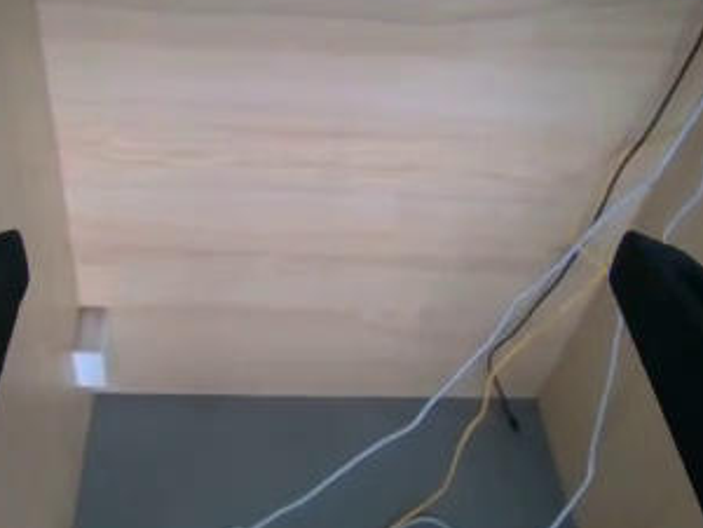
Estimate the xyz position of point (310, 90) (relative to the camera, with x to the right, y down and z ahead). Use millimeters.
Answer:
(-47, -199, 910)

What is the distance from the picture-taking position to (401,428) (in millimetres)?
1310

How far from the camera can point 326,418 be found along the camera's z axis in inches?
51.47

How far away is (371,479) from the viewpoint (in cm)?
124.4

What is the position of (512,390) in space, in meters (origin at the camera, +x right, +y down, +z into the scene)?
(0.275, 0.220, 1.367)

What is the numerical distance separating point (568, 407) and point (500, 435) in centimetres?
12.3

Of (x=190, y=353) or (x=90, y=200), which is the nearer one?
(x=90, y=200)

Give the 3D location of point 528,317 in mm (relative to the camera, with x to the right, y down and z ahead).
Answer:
(273, 86, 1237)

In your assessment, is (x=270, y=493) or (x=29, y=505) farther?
(x=270, y=493)

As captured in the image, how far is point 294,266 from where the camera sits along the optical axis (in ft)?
3.640

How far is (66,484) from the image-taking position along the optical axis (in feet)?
3.443

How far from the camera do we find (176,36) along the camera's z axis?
2.748 ft

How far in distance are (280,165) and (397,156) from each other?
5.81 inches

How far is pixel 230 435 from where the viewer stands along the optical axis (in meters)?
1.260

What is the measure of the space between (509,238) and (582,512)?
17.92 inches

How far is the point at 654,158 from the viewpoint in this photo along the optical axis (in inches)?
40.45

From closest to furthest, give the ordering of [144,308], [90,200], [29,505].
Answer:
[29,505], [90,200], [144,308]

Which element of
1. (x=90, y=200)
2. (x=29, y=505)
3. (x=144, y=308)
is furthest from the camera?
(x=144, y=308)

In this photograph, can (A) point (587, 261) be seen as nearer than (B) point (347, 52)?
No

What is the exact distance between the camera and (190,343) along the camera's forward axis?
120.1 centimetres

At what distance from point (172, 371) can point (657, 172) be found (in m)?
0.766

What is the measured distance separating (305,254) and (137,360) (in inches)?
13.50

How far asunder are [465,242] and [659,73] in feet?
1.049
